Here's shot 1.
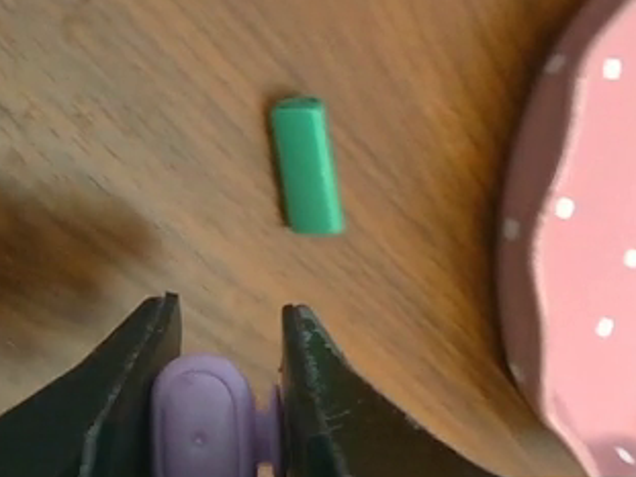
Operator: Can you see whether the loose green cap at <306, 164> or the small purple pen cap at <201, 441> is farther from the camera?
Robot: The loose green cap.
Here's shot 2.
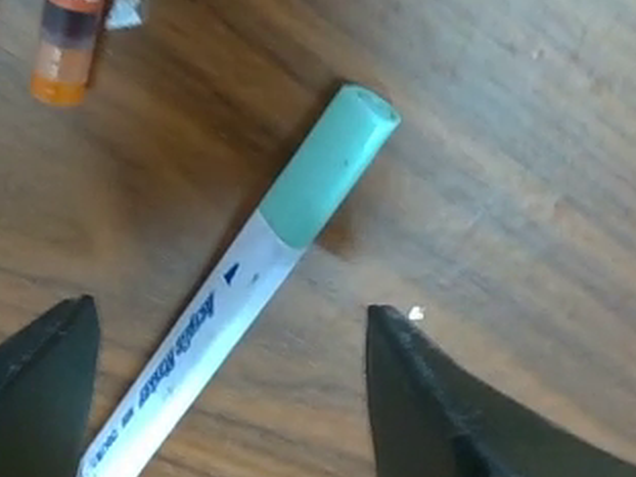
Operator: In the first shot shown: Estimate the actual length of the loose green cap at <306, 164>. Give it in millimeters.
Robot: Around 32 mm.
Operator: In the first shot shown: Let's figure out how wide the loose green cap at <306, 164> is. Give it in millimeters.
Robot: Around 13 mm.
